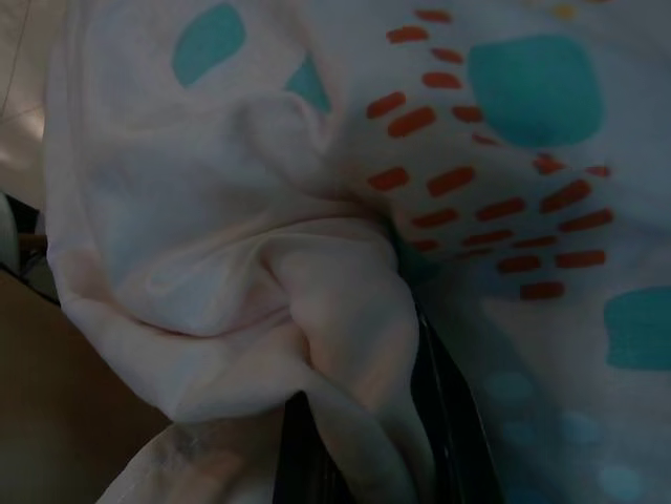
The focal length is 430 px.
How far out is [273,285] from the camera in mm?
75

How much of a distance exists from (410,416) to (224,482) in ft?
0.155

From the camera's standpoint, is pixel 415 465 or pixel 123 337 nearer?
pixel 415 465

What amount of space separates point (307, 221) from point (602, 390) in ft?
0.204

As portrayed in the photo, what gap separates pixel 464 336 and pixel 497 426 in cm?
2.1

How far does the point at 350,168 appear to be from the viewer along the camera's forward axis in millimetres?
70

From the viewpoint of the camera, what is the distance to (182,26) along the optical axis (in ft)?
0.262

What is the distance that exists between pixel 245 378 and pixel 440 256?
0.134 feet

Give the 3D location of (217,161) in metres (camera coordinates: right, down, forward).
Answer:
(-0.021, -0.016, 0.074)

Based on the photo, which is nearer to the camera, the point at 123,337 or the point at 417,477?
the point at 417,477

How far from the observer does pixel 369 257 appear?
71 millimetres

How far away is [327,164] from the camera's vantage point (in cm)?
7.1

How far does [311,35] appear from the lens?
6.5 cm

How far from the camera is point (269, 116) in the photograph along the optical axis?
0.072m

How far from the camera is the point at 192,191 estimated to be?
0.080 metres

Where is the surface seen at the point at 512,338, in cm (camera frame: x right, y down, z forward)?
(3.4, 1.7, 8.3)

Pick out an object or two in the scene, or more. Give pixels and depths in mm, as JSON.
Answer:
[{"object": "pink fabric", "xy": [346, 345], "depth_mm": 62}]

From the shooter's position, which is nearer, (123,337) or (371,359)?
(371,359)
